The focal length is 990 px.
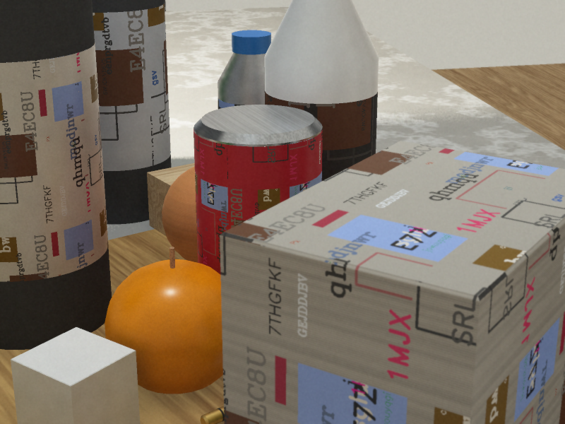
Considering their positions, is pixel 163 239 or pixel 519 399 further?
pixel 163 239

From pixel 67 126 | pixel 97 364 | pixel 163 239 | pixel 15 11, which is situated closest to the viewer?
pixel 97 364

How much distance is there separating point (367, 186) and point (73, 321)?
0.973 feet

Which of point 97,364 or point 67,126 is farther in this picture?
point 67,126

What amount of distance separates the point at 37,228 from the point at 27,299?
0.132ft

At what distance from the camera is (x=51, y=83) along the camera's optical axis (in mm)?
488

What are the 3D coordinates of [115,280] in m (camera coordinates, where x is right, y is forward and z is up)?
(-0.104, 0.613, -0.042)

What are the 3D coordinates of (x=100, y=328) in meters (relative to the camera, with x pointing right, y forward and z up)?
(-0.102, 0.551, -0.065)

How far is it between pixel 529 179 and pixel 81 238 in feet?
0.98

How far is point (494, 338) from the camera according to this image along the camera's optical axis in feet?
0.74

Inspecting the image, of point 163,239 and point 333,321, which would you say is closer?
point 333,321

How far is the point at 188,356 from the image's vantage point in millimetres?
456

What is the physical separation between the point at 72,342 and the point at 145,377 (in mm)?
38

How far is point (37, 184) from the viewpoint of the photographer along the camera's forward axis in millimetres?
500

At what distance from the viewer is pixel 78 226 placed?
52.2 cm

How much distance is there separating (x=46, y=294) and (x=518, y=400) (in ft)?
1.07

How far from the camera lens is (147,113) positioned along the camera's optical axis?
0.69m

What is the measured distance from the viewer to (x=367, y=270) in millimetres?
227

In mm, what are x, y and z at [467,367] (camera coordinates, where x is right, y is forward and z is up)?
(41, 219, -34)

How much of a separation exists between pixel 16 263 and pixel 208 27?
3.245 ft

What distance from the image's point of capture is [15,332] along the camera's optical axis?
0.53 meters

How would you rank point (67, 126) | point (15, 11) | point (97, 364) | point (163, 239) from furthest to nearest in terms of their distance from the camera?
point (163, 239) > point (67, 126) > point (15, 11) > point (97, 364)

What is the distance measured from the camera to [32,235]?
1.666 feet
